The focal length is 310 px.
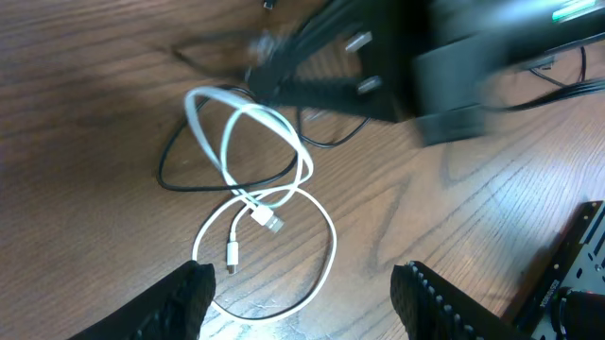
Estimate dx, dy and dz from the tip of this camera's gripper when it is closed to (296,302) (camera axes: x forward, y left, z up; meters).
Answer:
(0.161, 0.006, -0.077)

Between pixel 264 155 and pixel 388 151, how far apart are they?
0.453ft

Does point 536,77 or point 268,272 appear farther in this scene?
point 536,77

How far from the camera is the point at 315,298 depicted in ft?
0.862

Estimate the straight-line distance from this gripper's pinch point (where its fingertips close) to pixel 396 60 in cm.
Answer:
9.8

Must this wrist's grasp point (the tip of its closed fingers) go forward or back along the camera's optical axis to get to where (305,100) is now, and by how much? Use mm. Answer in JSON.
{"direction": "forward", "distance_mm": 72}

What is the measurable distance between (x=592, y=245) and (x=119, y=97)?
567 mm

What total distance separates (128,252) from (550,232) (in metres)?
0.496

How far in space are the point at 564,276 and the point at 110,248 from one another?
47.3 centimetres

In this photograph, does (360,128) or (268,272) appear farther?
(360,128)

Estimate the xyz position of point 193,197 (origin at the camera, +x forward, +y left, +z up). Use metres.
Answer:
(0.242, 0.088, -0.021)

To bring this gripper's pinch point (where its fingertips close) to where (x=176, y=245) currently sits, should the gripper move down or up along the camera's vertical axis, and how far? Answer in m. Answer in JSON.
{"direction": "down", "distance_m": 0.022}

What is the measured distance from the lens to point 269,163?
27.3 centimetres

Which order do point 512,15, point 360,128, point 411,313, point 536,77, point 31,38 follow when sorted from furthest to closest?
point 536,77, point 360,128, point 31,38, point 512,15, point 411,313

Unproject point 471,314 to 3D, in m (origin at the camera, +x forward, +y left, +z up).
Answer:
(0.063, -0.034, -0.030)

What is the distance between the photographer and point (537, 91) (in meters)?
0.469

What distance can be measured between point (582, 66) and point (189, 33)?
2.180ft

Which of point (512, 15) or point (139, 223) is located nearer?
point (512, 15)

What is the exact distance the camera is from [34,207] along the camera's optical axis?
0.201 metres

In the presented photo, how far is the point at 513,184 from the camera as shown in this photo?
40.0 centimetres

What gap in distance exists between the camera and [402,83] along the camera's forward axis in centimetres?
13.5

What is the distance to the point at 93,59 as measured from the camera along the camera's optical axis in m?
0.234

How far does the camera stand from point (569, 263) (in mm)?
372

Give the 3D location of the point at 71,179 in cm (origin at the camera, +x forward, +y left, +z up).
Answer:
(21.2, 16.3, -0.6)

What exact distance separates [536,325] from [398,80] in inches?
13.90

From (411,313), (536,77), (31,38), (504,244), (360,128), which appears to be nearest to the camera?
(411,313)

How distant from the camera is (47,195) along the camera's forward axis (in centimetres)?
20.5
